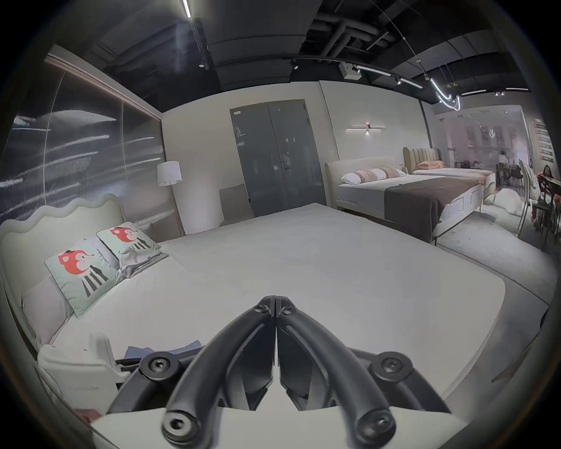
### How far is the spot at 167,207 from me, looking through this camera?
Seen from the camera, the spot at 167,207 lies at a depth of 2.34 metres.

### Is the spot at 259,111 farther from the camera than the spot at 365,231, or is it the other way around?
In terms of distance to the camera, between the spot at 259,111 and the spot at 365,231 the larger belongs to the spot at 259,111.

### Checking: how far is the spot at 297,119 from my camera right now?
Along the camera's viewing axis, the spot at 297,119 is 2.69 metres out.

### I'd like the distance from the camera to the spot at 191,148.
From where the picture was taken, the spot at 191,148 is about 2.51 metres away.

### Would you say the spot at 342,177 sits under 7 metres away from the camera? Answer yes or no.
yes

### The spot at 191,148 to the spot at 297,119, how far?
In the real scene, the spot at 191,148 and the spot at 297,119 are separated by 2.02 metres, point to point.

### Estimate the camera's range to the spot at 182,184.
The spot at 182,184 is at a depth of 2.62 metres.

